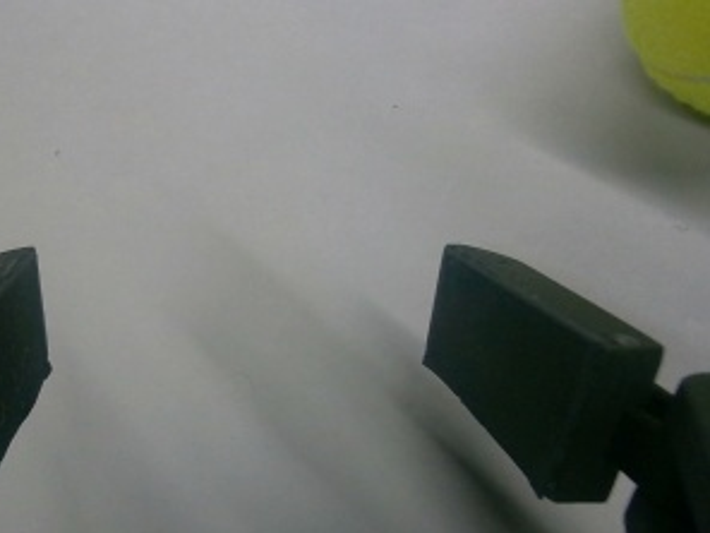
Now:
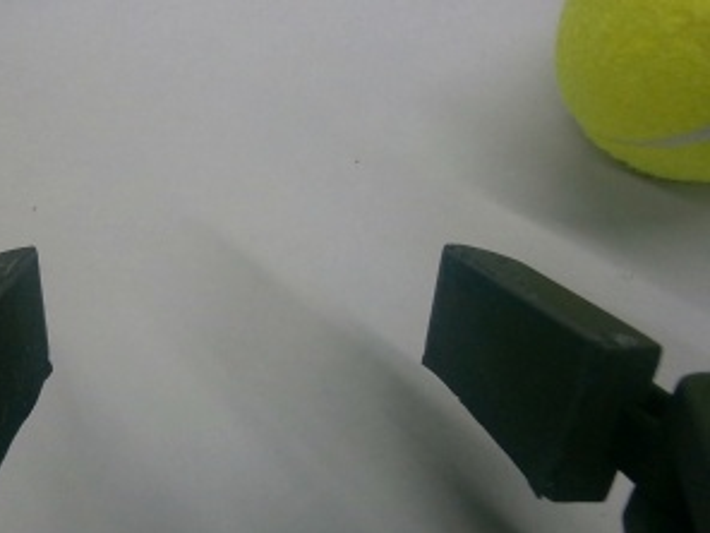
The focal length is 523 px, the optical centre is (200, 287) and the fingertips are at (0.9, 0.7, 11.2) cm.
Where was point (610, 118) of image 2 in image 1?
[681, 52]
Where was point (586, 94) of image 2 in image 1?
[657, 25]
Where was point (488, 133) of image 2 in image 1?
[537, 77]
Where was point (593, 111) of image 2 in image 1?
[664, 44]
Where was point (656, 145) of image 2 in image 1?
out of view
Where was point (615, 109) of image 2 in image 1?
[689, 40]
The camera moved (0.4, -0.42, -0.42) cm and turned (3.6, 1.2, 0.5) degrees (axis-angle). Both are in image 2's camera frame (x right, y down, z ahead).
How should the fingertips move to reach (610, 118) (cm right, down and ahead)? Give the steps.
Same point in image 1: (681, 52)
Lens distortion: small
Without the rotation = (681, 52) rotated by (-3.6, -1.2, -0.5) degrees = (648, 90)
Parallax in x = 648 - 610 = 38 px
Pixels from centre = 648 - 200 = 448 px
Depth = (focal length × move right - pixels from centre × move ahead) / parallax = (523 × 0.4 - 448 × (-0.42)) / 38 = (209.2 - (-188.16)) / 38 = 397.36 / 38 = 10.5 cm
Right of the camera = (x - centre x) × depth / focal length = (610 - 200) × 10.5 / 523 = 8.2 cm
Down from the camera = (y - centre y) × depth / focal length = (118 - 287) × 10.5 / 523 = -3.4 cm
Offset = (right, down, depth) - fingertips = (8.2, -3.4, 10.5) - (0.9, 0.7, 11.2) = (7.3, -4.1, -0.7) cm
Would closing now pinch that exact spot? no
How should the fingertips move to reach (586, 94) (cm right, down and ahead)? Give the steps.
Same point in image 1: (657, 25)
Lens distortion: small
Without the rotation = (657, 25) rotated by (-3.6, -1.2, -0.5) degrees = (623, 65)
Parallax in x = 623 - 586 = 37 px
Pixels from centre = 623 - 200 = 423 px
Depth = (focal length × move right - pixels from centre × move ahead) / parallax = (523 × 0.4 - 423 × (-0.42)) / 37 = (209.2 - (-177.66)) / 37 = 386.86 / 37 = 10.5 cm
Right of the camera = (x - centre x) × depth / focal length = (586 - 200) × 10.5 / 523 = 7.7 cm
Down from the camera = (y - centre y) × depth / focal length = (94 - 287) × 10.5 / 523 = -3.9 cm
Offset = (right, down, depth) - fingertips = (7.7, -3.9, 10.5) - (0.9, 0.7, 11.2) = (6.8, -4.6, -0.7) cm
Would closing now pinch that exact spot? no
